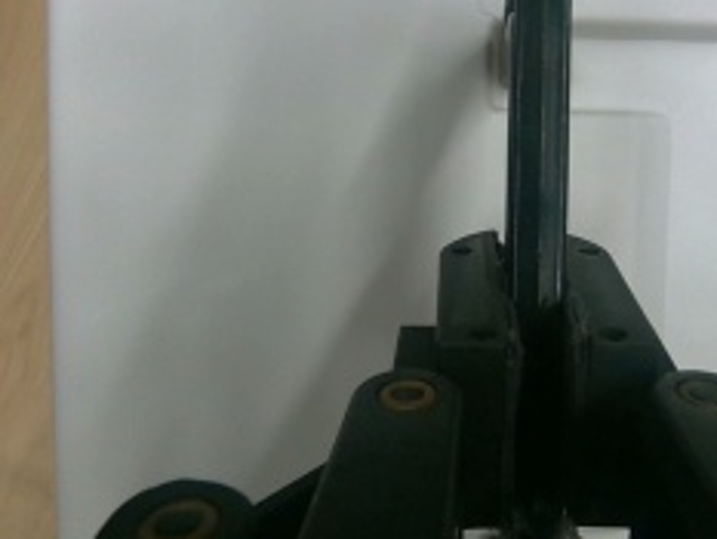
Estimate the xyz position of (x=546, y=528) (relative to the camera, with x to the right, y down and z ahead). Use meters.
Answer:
(0.025, 0.034, 0.086)

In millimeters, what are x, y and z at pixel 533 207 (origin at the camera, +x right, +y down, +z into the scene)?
(24, -8, 88)

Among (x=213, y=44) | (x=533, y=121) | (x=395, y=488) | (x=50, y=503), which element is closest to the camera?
(x=395, y=488)

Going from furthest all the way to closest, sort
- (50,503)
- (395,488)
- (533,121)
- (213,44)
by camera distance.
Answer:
(50,503)
(213,44)
(533,121)
(395,488)

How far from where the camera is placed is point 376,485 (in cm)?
6.1

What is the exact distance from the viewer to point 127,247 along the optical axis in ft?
0.540

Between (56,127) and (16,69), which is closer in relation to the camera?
(56,127)

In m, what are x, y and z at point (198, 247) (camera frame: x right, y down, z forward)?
(-0.037, -0.005, 0.163)

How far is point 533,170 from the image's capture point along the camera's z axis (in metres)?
0.088

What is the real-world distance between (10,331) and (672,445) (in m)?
0.336

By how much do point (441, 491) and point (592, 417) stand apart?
27 mm

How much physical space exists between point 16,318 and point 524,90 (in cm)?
31.3

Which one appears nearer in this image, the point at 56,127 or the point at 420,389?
the point at 420,389

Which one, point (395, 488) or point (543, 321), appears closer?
point (395, 488)

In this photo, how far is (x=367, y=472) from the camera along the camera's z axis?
6.3 centimetres

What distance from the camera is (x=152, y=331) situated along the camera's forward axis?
6.56 inches

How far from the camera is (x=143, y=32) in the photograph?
15.8 cm

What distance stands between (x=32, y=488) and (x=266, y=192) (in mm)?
246

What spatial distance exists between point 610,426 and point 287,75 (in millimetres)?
112

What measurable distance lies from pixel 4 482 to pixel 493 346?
0.326 m

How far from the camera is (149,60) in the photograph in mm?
159

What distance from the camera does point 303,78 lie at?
15.7cm

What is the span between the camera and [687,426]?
0.064 metres
